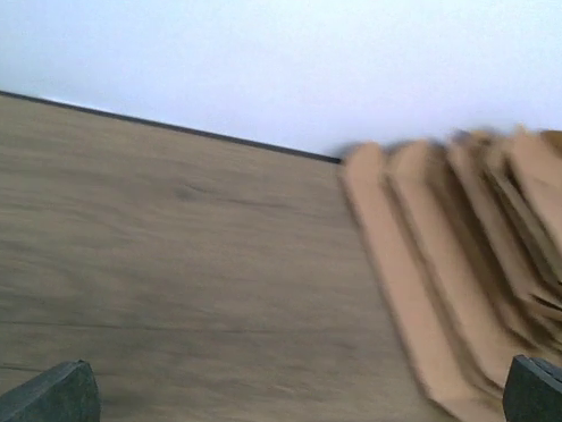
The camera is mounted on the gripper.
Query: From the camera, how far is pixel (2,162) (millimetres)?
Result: 359 millimetres
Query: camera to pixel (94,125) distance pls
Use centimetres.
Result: 43 centimetres
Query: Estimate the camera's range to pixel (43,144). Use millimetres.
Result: 389 millimetres
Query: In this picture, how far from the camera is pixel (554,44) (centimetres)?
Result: 48 centimetres
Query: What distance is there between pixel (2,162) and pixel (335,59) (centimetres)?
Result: 32 centimetres
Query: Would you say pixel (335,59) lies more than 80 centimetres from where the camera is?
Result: no
